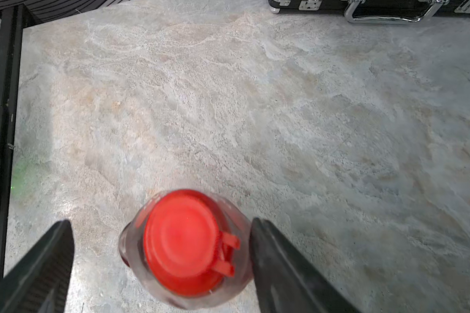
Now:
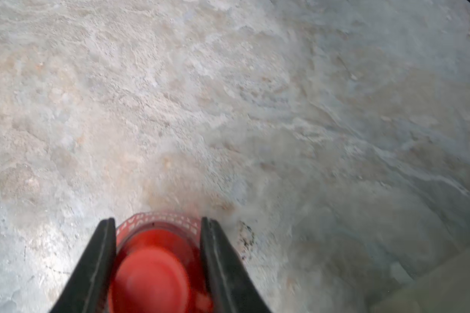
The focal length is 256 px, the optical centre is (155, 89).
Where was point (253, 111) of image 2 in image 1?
[354, 198]
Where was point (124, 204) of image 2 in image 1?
hidden
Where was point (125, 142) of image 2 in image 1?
hidden
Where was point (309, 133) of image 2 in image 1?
[430, 241]
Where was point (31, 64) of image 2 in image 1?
[109, 102]
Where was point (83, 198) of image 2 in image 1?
hidden
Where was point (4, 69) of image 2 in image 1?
[84, 103]
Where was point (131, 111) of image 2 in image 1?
[207, 170]
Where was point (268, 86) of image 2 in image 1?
[371, 169]
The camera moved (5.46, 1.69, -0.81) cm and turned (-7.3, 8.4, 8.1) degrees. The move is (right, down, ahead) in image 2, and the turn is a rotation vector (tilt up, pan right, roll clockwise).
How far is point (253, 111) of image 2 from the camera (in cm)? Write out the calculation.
Same point in image 1: (354, 198)
Lens distortion: small, but non-square pixels can throw off triangulation
Depth by eye ≈ 30.8 cm
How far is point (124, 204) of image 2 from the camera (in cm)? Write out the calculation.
Same point in image 1: hidden, so can't triangulate
Depth by eye ≈ 27.4 cm
